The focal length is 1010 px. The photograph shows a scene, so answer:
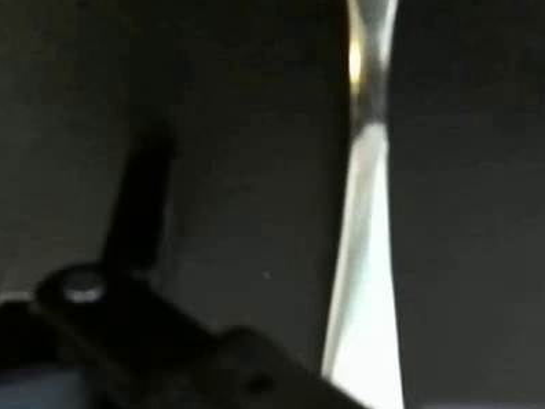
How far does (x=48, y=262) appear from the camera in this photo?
0.550 feet

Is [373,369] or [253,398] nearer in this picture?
[253,398]

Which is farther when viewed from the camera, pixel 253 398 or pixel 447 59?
pixel 447 59

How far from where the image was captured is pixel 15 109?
0.154 metres

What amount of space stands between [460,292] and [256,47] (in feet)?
0.181

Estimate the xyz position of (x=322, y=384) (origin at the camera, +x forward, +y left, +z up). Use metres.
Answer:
(0.094, -0.005, -0.016)

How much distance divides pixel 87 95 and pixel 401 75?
48 mm

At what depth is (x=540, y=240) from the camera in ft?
0.544

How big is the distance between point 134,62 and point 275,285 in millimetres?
45

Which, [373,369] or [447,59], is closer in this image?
[447,59]

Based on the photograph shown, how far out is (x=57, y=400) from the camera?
116 mm

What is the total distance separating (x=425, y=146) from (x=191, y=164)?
3.7 cm

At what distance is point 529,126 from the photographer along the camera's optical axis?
0.156 m

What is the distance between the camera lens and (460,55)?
0.492 ft

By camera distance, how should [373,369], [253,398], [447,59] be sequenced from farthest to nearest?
[373,369] > [447,59] > [253,398]

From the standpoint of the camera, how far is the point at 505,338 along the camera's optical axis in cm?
17.5

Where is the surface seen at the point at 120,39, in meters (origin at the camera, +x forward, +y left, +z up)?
(0.148, 0.023, 0.025)

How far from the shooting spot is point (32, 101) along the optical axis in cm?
15.3

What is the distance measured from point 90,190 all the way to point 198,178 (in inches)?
0.69

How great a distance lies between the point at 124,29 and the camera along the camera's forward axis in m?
0.148

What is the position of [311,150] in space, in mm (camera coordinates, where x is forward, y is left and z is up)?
(158, -6, 9)

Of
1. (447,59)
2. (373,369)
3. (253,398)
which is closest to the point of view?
(253,398)

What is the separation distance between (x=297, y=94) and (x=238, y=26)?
14mm
